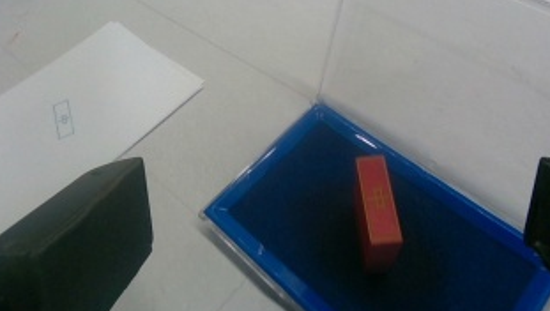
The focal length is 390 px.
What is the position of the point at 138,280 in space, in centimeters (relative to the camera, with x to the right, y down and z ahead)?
(-6.5, 6.0, 19.0)

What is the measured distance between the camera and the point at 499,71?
0.214 metres

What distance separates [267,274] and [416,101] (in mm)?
126

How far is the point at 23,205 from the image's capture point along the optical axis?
22.1 cm

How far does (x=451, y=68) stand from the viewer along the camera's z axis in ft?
0.724

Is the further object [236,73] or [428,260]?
[236,73]

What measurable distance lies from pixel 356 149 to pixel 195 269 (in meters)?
0.097

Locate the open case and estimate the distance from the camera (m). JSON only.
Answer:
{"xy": [299, 172], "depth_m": 0.185}

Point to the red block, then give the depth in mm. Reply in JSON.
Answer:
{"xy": [379, 212], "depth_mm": 127}

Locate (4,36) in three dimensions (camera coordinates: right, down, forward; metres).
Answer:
(-0.205, -0.091, 0.304)

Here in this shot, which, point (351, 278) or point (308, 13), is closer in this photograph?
point (351, 278)

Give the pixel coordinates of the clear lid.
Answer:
(496, 105)

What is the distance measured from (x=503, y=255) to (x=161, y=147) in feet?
0.594

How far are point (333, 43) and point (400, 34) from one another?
43 millimetres

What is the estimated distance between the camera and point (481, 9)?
240 millimetres

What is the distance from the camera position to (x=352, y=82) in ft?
0.746

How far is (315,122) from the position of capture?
0.650ft

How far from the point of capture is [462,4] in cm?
24.5

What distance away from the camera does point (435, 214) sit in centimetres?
16.4

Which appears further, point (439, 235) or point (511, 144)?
point (511, 144)
